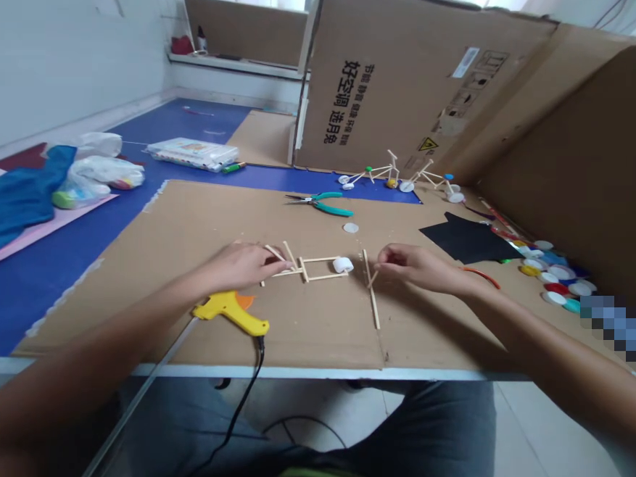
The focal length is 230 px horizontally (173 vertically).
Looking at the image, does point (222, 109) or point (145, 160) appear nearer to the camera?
point (145, 160)

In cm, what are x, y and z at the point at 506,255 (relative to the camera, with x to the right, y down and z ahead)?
(41.4, 4.7, 52.9)

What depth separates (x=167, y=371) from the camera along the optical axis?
273 millimetres

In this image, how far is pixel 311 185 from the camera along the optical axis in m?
0.65

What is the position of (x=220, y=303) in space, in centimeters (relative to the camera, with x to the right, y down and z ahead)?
(-14.0, 12.2, 32.1)

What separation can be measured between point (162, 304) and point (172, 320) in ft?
0.10

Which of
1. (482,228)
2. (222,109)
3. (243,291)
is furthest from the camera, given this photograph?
(222,109)

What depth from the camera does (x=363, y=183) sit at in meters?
0.71

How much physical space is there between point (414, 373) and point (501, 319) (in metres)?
0.15

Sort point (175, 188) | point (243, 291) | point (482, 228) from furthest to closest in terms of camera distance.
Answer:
point (482, 228) → point (175, 188) → point (243, 291)

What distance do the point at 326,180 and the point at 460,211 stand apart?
1.279 feet

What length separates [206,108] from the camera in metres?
0.94

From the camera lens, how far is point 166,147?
0.59 m

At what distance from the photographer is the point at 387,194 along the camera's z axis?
67.9 cm

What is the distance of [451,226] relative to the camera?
0.58m

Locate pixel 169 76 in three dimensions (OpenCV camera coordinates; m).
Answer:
(-0.692, -1.004, 0.974)

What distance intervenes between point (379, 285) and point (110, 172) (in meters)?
0.63

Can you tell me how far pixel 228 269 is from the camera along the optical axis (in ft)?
0.94

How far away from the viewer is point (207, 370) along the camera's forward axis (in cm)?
28.7

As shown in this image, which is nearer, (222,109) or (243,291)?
(243,291)

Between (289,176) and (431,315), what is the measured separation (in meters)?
0.58

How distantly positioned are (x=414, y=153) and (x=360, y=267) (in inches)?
20.35
